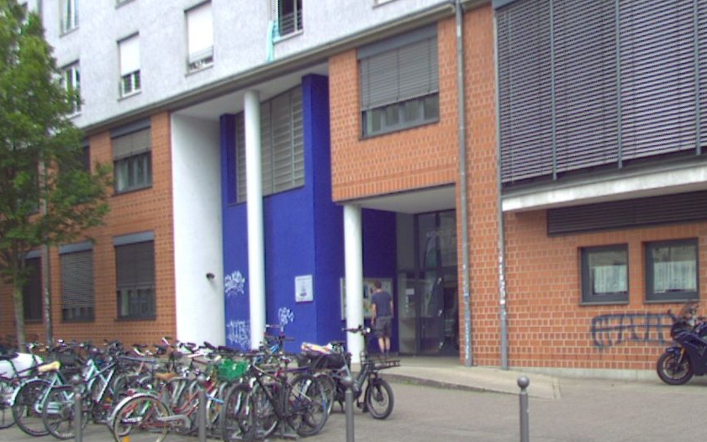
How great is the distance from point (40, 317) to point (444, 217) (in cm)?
1572

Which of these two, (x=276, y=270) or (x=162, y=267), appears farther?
(x=162, y=267)

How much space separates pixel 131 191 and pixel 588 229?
1552 cm

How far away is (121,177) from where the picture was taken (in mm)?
27115

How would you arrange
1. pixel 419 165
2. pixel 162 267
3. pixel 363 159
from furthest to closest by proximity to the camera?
pixel 162 267, pixel 363 159, pixel 419 165

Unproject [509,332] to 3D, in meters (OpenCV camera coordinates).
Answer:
(2.98, 2.05, 15.73)

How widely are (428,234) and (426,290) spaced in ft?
6.37

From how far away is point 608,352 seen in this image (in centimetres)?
1422

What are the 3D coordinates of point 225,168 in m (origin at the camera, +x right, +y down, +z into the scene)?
(-3.63, -1.42, 24.68)

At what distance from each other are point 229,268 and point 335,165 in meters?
6.18

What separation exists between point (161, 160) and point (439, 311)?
902 centimetres

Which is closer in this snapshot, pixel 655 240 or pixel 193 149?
pixel 655 240

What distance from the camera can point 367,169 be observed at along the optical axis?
18.7 metres

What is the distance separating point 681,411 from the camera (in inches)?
396

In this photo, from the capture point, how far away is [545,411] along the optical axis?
10.8 m

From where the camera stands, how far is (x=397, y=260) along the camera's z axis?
21.9 meters

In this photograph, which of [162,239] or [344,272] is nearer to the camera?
[344,272]

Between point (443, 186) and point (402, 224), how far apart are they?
4908 mm

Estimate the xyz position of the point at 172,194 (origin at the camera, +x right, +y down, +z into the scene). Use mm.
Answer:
(-5103, -678, 24536)

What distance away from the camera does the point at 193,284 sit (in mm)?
24679

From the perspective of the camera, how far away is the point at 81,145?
25608 mm

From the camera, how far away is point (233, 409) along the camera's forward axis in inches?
352

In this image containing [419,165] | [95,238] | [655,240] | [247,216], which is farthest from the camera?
[95,238]
